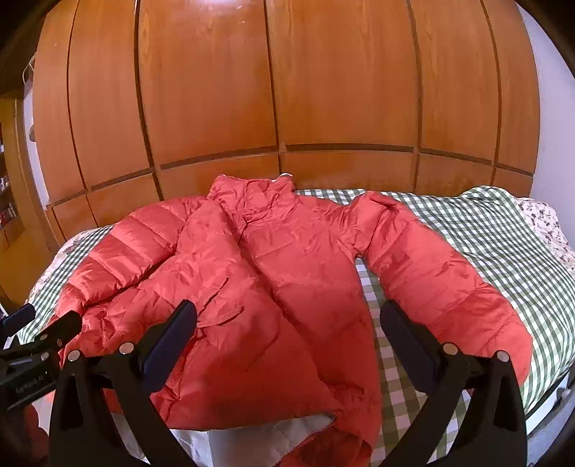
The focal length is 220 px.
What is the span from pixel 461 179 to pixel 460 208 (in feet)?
0.705

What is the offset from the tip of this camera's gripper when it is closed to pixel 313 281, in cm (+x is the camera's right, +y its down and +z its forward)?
(3.9, 1.8, 16.6)

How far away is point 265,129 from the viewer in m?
0.518

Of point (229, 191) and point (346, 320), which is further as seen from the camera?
point (229, 191)

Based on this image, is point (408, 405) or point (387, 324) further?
point (408, 405)

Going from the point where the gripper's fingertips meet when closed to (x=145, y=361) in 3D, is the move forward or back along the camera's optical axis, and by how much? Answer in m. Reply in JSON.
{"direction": "back", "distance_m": 0.071}

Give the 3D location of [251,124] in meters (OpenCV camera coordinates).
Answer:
(-0.082, -0.298, 0.506)

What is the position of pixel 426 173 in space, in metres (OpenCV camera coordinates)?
(0.449, -0.213, 0.567)

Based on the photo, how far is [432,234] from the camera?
269 mm

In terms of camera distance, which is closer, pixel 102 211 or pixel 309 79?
pixel 309 79

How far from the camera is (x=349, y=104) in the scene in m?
0.490

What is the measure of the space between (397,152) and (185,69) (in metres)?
0.627

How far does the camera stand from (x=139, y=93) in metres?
0.415

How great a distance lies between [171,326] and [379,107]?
0.651 m

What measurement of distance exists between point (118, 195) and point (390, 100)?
910 millimetres

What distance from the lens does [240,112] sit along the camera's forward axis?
19.11 inches

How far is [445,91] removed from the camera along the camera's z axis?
0.428 m

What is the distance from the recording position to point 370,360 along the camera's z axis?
197mm

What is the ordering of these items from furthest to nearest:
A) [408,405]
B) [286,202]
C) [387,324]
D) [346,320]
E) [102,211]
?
[102,211] > [286,202] > [346,320] > [408,405] > [387,324]

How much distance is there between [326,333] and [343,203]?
352mm

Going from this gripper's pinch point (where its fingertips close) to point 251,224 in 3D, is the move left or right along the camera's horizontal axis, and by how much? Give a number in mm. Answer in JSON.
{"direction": "left", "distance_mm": 65}

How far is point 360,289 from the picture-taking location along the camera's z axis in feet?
0.934

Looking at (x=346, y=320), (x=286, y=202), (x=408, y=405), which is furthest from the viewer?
(x=286, y=202)

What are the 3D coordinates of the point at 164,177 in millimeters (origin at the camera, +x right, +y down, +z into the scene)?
(-358, -192, 576)

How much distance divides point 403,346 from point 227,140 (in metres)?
0.579

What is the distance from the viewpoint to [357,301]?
0.871ft

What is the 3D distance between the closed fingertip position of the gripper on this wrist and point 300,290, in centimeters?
15.9
